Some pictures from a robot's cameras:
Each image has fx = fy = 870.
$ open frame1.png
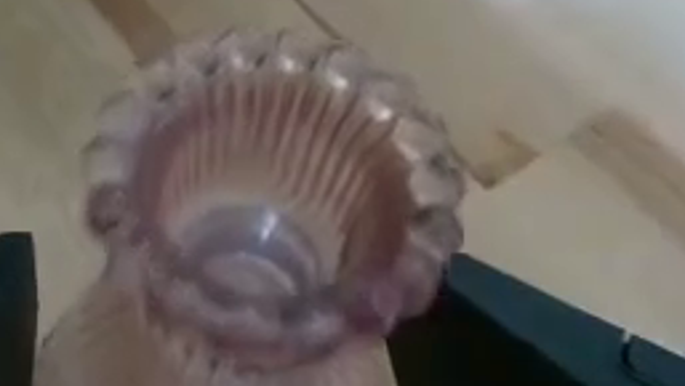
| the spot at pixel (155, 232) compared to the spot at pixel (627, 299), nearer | The spot at pixel (155, 232) |
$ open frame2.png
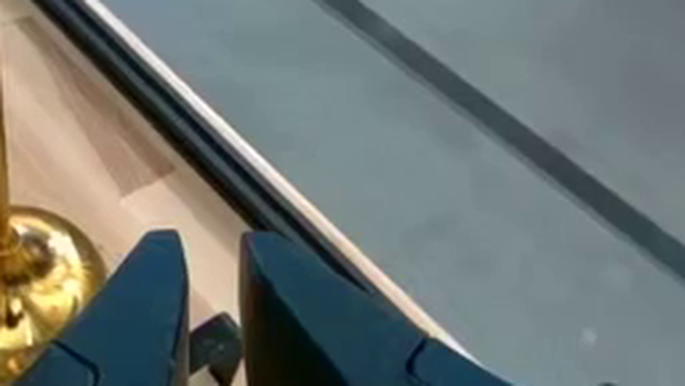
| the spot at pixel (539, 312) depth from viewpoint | 164.1 cm |
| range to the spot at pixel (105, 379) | 6.6 cm |
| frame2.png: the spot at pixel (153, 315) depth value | 7.9 cm |
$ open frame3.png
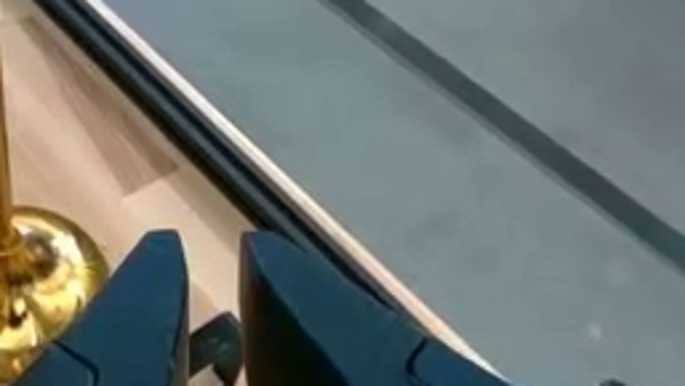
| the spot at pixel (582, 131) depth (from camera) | 196.5 cm |
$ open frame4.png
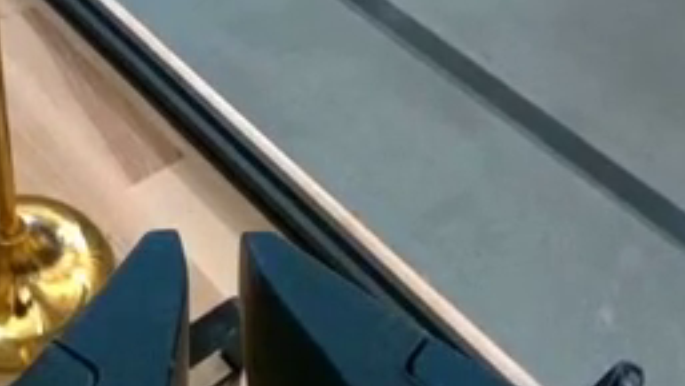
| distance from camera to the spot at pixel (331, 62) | 190.1 cm |
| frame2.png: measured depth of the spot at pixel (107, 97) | 54.5 cm |
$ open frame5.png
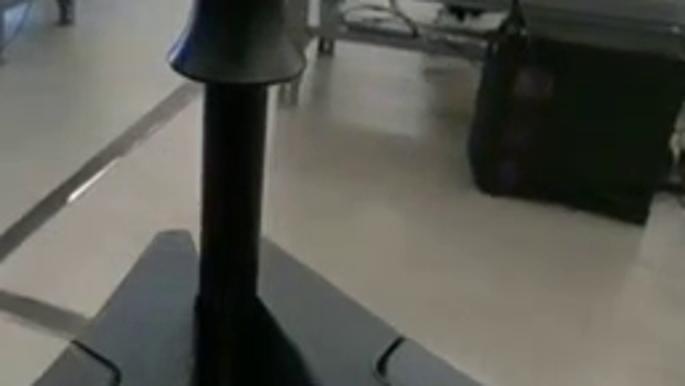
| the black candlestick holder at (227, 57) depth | 7.9 cm |
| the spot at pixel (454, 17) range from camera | 314.2 cm |
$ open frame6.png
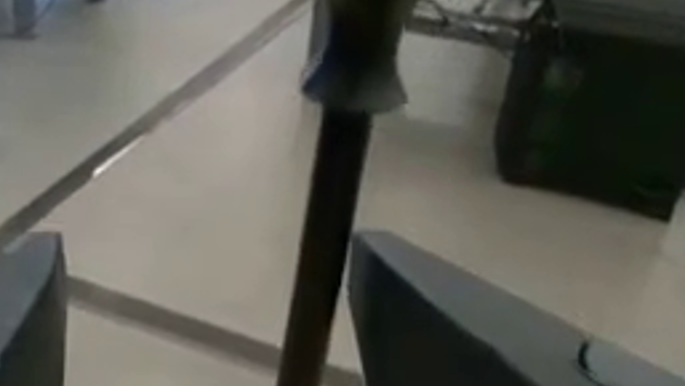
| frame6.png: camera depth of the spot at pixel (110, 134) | 267.7 cm |
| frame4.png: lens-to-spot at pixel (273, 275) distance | 9.2 cm |
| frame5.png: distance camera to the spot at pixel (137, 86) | 317.9 cm |
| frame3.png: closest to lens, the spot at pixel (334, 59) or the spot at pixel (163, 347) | The spot at pixel (163, 347) |
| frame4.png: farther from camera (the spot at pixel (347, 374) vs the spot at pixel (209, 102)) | The spot at pixel (209, 102) |
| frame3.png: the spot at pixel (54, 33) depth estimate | 57.1 cm |
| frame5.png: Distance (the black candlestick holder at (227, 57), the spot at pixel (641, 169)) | 269.5 cm |
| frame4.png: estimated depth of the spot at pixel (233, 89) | 179.4 cm |
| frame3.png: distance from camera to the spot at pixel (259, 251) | 9.9 cm |
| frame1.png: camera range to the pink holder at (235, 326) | 8.5 cm |
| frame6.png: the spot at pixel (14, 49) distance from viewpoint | 319.4 cm |
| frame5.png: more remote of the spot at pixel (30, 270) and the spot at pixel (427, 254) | The spot at pixel (427, 254) |
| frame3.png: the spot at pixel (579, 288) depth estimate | 168.5 cm |
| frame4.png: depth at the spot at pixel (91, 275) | 27.7 cm |
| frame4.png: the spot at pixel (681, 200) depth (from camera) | 184.5 cm |
